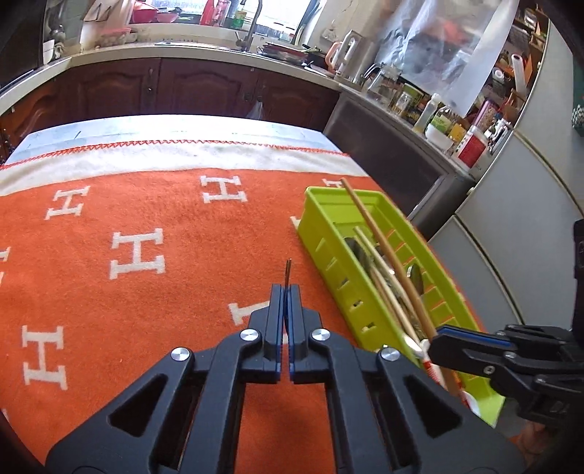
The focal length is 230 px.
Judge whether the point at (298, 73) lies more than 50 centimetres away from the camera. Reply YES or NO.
YES.
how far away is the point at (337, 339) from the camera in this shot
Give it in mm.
~76 millimetres.
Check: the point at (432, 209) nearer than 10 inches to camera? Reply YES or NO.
NO.
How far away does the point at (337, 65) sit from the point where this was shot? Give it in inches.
~37.3 inches.
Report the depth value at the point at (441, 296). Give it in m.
~0.186 metres.
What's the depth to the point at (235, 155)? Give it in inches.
~11.4 inches.
